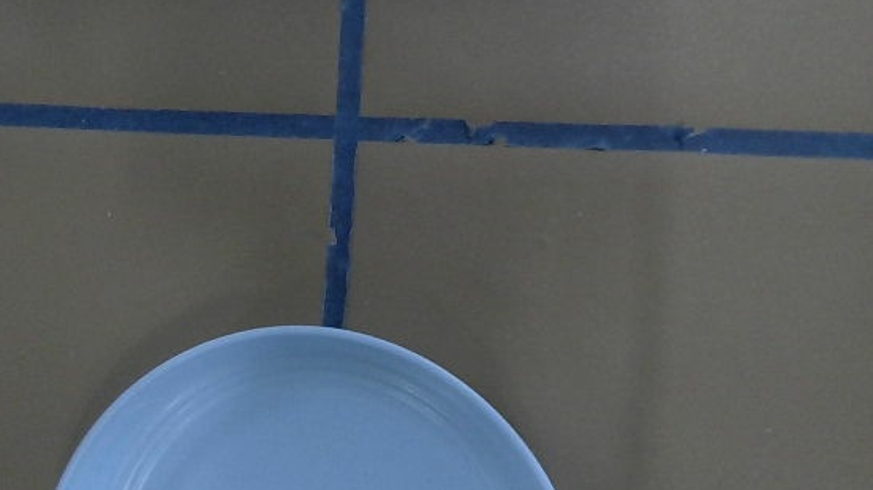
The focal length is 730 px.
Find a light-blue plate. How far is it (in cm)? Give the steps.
Position in the image: (279, 462)
Opposite edges: (70, 463), (538, 463)
Size in pixels = 538 − 70 = 468 px
Real size ≈ 17.3 cm
Depth = focal length × real size / size in pixels = 730 × 17.3 / 468 = 27.0 cm
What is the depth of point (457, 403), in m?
0.262
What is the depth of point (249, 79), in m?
0.301
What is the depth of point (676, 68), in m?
0.280
